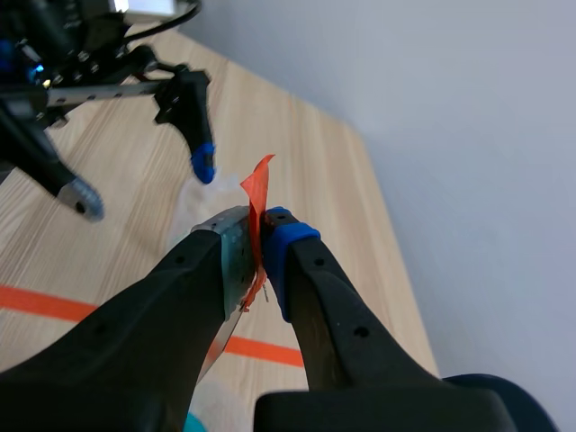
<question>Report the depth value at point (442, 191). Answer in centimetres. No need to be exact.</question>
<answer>91 centimetres from the camera.</answer>
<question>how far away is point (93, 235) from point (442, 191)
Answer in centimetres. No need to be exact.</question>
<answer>Approximately 81 centimetres.</answer>
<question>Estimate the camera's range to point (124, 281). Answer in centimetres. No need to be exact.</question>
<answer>It's roughly 36 centimetres from the lens.</answer>
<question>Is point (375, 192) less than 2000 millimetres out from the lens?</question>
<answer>Yes.</answer>
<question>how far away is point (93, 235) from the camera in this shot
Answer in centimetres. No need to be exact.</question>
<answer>Its depth is about 37 centimetres.</answer>
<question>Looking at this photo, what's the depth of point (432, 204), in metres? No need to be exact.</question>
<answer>The depth is 0.94 metres.</answer>
